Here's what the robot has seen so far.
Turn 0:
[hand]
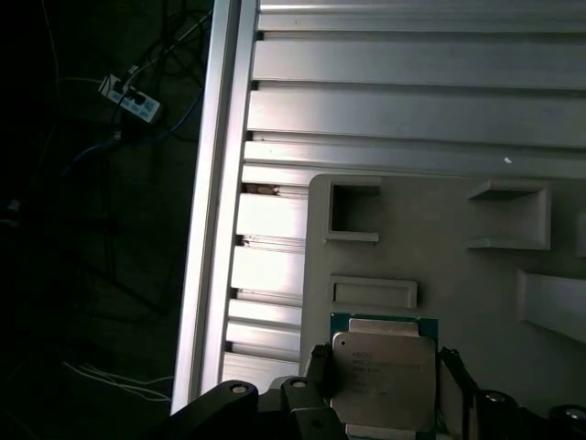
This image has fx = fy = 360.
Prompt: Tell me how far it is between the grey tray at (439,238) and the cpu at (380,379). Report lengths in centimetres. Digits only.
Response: 12

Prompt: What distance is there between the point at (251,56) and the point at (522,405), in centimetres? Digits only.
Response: 31

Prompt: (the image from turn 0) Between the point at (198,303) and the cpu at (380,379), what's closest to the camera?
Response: cpu at (380,379)

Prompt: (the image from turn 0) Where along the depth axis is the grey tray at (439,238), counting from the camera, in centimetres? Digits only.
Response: 24

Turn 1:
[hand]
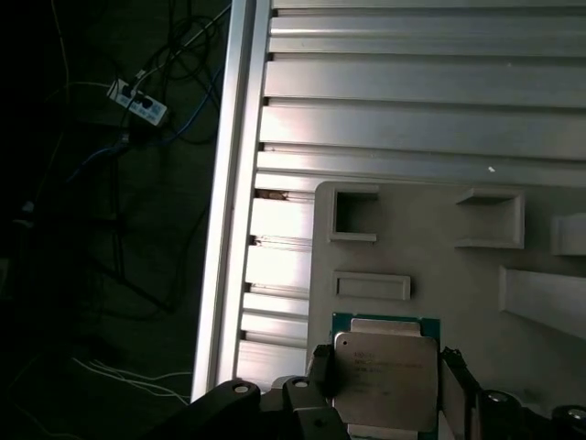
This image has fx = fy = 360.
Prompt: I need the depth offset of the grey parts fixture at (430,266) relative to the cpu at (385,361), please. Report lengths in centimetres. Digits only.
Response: 12

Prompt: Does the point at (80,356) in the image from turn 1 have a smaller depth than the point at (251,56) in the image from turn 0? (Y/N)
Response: N

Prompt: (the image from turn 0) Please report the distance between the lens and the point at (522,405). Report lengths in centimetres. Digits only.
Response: 23

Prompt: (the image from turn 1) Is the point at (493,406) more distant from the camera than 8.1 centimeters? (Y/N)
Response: Y

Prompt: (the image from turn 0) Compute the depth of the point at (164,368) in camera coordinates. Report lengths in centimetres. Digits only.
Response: 112

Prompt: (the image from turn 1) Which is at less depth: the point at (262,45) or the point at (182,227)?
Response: point at (262,45)

